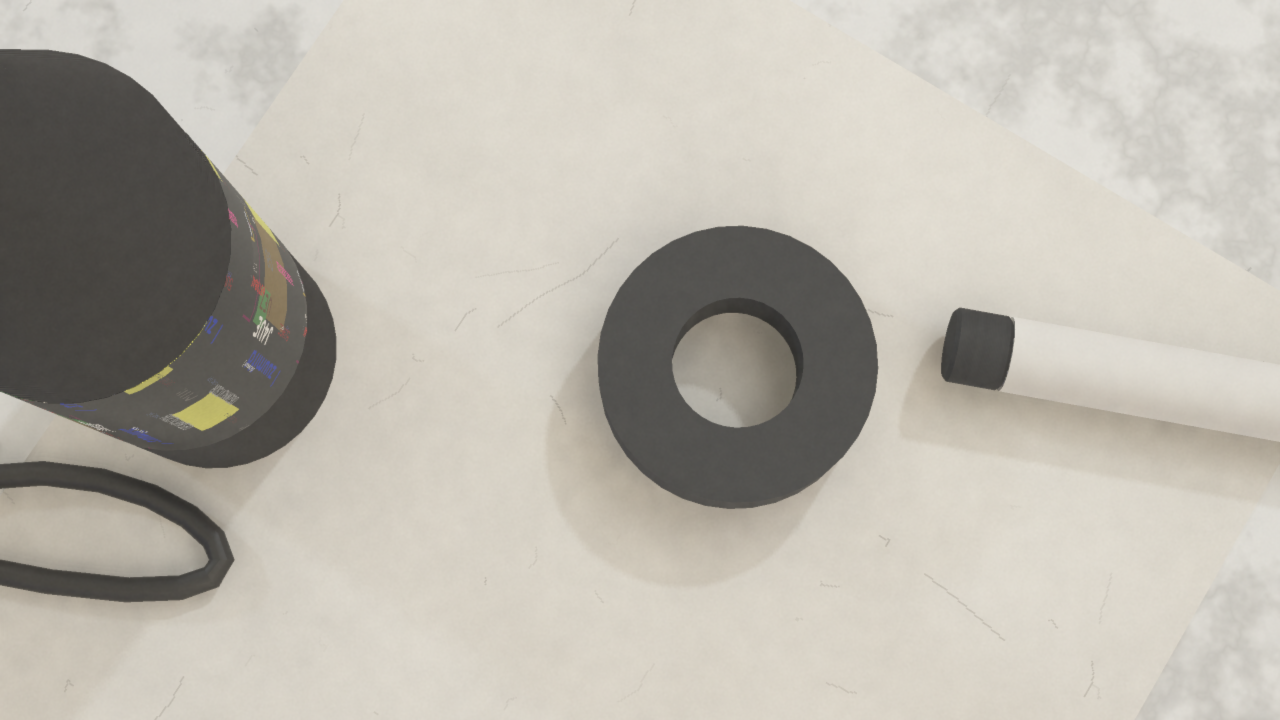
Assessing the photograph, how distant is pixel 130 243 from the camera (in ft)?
0.914

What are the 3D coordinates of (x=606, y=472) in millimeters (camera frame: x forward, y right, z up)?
(426, -8, -28)

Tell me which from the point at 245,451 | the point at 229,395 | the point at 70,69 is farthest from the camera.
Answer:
the point at 245,451

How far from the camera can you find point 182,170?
0.959 ft

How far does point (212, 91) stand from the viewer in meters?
0.443

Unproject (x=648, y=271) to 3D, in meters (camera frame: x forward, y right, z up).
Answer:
(0.415, 0.002, 0.022)

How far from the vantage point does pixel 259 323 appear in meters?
0.348

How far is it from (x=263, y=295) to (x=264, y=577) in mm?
102

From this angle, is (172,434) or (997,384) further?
(997,384)

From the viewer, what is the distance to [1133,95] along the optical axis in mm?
444

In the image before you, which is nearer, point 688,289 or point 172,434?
point 172,434

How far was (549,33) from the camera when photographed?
446 millimetres

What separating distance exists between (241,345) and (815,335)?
14.2 centimetres

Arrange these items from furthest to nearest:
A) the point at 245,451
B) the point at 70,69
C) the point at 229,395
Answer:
the point at 245,451 > the point at 229,395 > the point at 70,69

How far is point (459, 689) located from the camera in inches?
16.42

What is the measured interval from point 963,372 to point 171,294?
0.665 feet

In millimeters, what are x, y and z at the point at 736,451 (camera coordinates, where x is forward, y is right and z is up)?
(408, 23, -22)

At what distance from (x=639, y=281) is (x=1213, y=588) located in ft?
0.532

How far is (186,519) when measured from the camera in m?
0.418

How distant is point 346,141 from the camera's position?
44.0 centimetres

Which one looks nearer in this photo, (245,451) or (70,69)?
(70,69)

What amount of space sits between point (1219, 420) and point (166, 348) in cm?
25.2

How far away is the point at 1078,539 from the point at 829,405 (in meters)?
0.074
